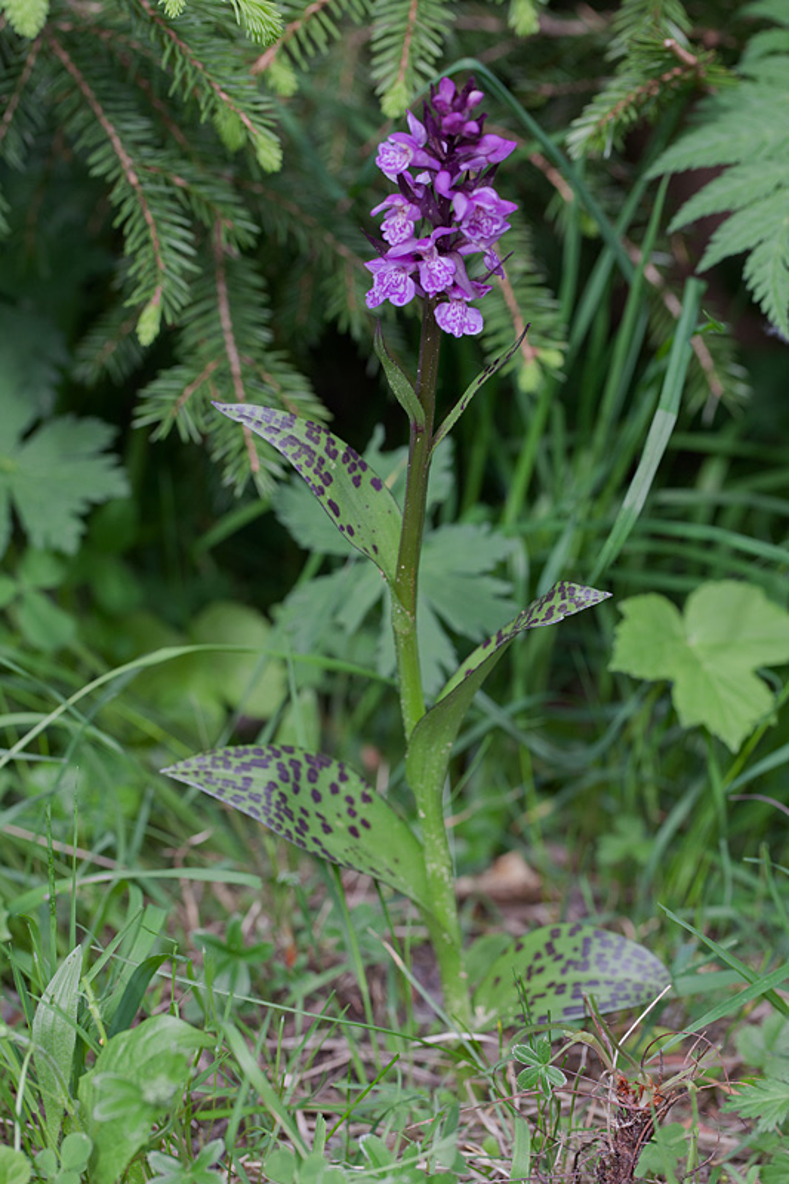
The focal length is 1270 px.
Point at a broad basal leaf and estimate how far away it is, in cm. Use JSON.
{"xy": [313, 810], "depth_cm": 34.8}
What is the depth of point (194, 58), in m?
0.361
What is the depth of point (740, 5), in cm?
48.2
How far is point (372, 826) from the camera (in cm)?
35.0
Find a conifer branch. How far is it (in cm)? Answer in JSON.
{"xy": [120, 157], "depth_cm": 39.2}
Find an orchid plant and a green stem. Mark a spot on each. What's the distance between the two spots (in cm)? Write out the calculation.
Orchid plant: pixel (394, 537), depth ≈ 33.9 cm
Green stem: pixel (416, 697), depth ≈ 34.5 cm
Difference across the image ≈ 4.4 cm
Depth difference = 34.5 - 33.9 = 0.6 cm
Distance = √(difference across the image² + depth difference²) = √(4.4² + 0.6²) = 4.4 cm
